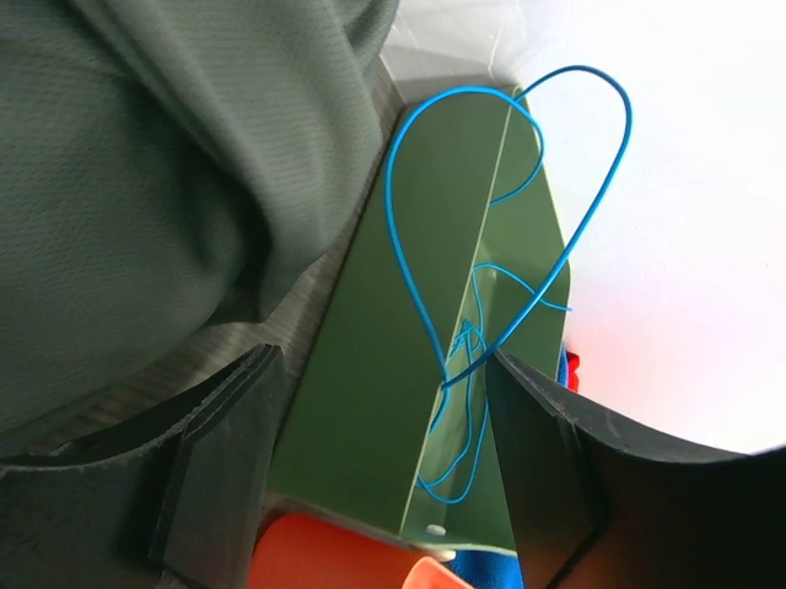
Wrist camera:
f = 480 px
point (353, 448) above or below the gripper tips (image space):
below
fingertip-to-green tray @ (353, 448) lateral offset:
0.4 inches left
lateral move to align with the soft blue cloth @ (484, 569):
2.3 inches right
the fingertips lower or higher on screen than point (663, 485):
higher
